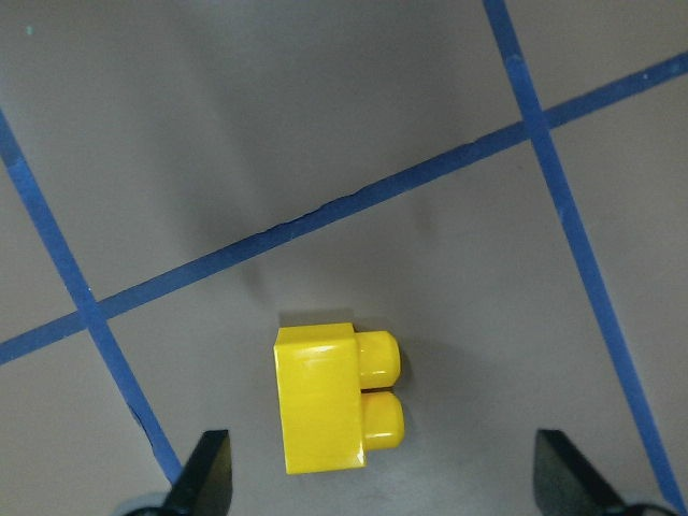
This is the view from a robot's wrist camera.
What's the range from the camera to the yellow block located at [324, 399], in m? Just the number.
0.223
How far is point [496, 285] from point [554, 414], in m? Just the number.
0.077
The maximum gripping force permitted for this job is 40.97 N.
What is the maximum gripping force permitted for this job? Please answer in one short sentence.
The maximum permitted gripping force is 40.97 N.
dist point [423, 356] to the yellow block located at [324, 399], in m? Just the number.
0.059
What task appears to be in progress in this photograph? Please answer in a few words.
Approaching a block, possibly to grasp it
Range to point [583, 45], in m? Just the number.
0.235
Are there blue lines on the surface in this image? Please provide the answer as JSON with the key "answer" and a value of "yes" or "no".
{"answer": "yes"}
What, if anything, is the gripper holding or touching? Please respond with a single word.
Nothing
